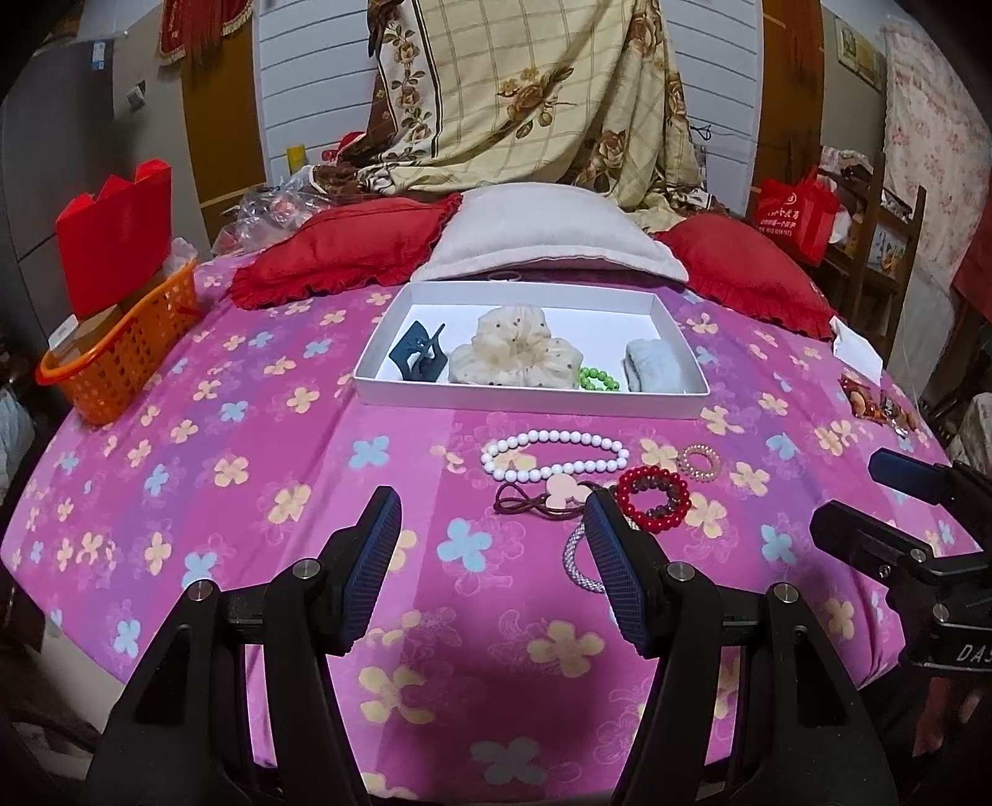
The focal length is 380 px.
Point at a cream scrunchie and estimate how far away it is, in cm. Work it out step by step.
Pixel: (515, 357)
Endpoints: (469, 344), (577, 348)
Apparent span = sqrt((577 - 469)**2 + (348 - 344)**2) = 108 px
Real span ~ 10.5 cm
Distance = focal length * real span / apparent span = 380 * 10.5 / 108 = 36.9 cm
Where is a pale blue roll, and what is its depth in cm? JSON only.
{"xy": [658, 366], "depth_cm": 34.2}
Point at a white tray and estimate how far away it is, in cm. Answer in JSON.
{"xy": [527, 400], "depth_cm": 33.7}
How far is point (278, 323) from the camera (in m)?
0.49
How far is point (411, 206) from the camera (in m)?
0.61
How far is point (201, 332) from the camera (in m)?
0.48
